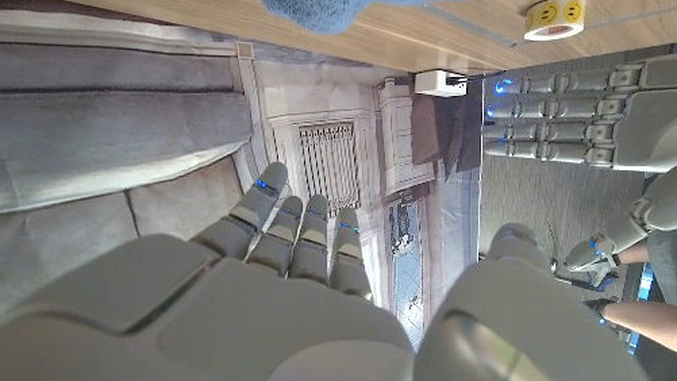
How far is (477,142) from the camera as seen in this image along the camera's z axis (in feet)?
3.228

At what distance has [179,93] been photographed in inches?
18.53

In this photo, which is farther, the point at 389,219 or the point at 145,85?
the point at 389,219

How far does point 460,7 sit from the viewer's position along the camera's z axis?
38.8 cm

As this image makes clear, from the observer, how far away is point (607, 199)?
1.546 m

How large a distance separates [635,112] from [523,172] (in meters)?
1.772

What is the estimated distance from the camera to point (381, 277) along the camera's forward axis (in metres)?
0.769

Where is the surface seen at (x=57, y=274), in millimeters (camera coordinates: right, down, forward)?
(-344, 97, 384)

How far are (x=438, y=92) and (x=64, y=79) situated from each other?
705mm

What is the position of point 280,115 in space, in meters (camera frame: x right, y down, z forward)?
(-0.106, -0.127, 0.571)

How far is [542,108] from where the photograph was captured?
0.296 metres

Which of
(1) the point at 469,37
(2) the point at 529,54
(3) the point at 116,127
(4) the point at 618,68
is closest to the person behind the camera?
(4) the point at 618,68

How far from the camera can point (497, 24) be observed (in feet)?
1.447

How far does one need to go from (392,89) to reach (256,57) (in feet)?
1.103

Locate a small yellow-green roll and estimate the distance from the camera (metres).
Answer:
(554,18), 0.353 metres

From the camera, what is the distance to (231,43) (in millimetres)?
512

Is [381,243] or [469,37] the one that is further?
[381,243]

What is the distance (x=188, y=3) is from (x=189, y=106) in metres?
0.133
